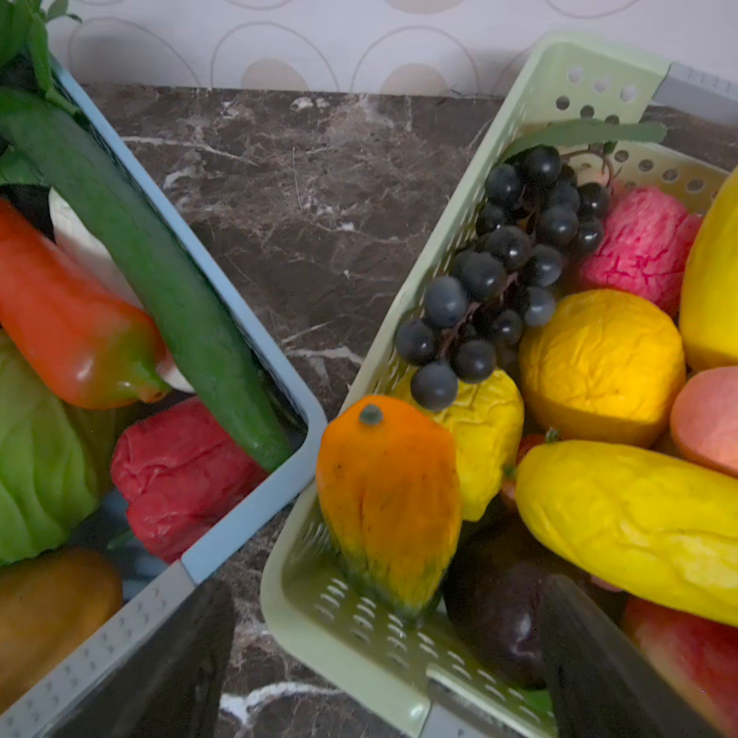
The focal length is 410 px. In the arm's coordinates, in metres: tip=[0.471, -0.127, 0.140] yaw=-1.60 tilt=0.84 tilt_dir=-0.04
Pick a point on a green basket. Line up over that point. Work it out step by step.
Green basket: at (328, 614)
Where the gripper would land: (378, 587)
Gap right in the image ≈ -0.017 m
Gap up in the image ≈ -0.008 m
Image right, in the arm's axes = (cos(yaw), sin(yaw)) = (cos(-1.60), sin(-1.60)) = (-0.029, -1.000)
Image up, in the arm's axes = (-sin(yaw), cos(yaw)) = (1.000, -0.029)
Move = gap right × image right + gap up × image up = -0.017 × (-0.029, -1.000) + (-0.008) × (1.000, -0.029) = (-0.008, 0.017) m
Goal = tip + move = (0.471, -0.127) + (-0.008, 0.017) = (0.463, -0.110) m
Distance to move = √((-0.008)² + 0.017²) = 0.019 m
Lined up already (within 0.02 m)? 0.019 < 0.02, so yes
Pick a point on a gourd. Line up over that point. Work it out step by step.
Gourd: at (388, 492)
Where the gripper would land: (378, 587)
Gap right in the image ≈ 0.002 m
Gap up in the image ≈ 0.025 m
Image right, in the arm's axes = (cos(yaw), sin(yaw)) = (cos(-1.60), sin(-1.60)) = (-0.029, -1.000)
Image up, in the arm's axes = (-sin(yaw), cos(yaw)) = (1.000, -0.029)
Move = gap right × image right + gap up × image up = 0.002 × (-0.029, -1.000) + 0.025 × (1.000, -0.029) = (0.025, -0.003) m
Goal = tip + move = (0.471, -0.127) + (0.025, -0.003) = (0.496, -0.130) m
Distance to move = √(0.025² + (-0.003)²) = 0.025 m
Lined up already (within 0.02 m)? 0.025 ≥ 0.02, so no
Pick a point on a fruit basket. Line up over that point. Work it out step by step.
Fruit basket: at (590, 69)
Where the gripper would land: (378, 587)
Gap right in the image ≈ 0.113 m
Gap up in the image ≈ 0.231 m
Image right, in the arm's axes = (cos(yaw), sin(yaw)) = (cos(-1.60), sin(-1.60)) = (-0.029, -1.000)
Image up, in the arm's axes = (-sin(yaw), cos(yaw)) = (1.000, -0.029)
Move = gap right × image right + gap up × image up = 0.113 × (-0.029, -1.000) + 0.231 × (1.000, -0.029) = (0.228, -0.120) m
Goal = tip + move = (0.471, -0.127) + (0.228, -0.120) = (0.699, -0.247) m
Distance to move = √(0.228² + (-0.120)²) = 0.258 m
Lined up already (within 0.02 m)? 0.258 ≥ 0.02, so no
